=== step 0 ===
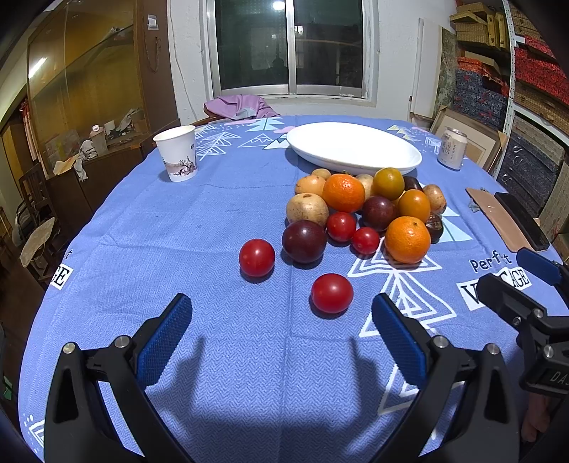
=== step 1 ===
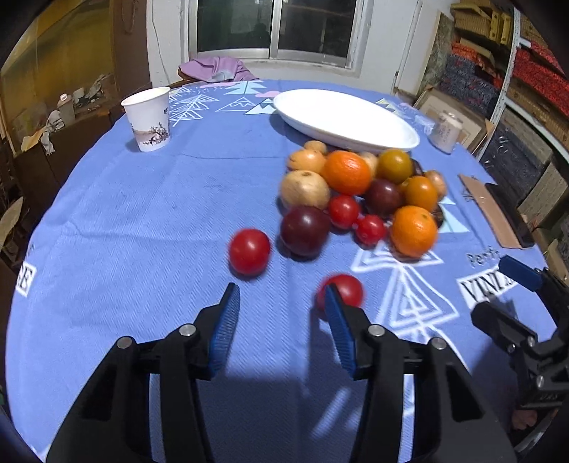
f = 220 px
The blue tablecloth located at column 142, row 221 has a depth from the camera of 178mm.
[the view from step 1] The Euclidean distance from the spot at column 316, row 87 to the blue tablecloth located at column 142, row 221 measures 563mm.
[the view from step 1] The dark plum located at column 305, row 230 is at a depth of 152mm.
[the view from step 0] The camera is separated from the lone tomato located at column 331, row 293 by 148mm.
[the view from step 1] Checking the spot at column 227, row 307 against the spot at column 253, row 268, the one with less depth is the spot at column 227, row 307.
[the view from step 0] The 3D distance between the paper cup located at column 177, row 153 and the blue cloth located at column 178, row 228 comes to 143mm.
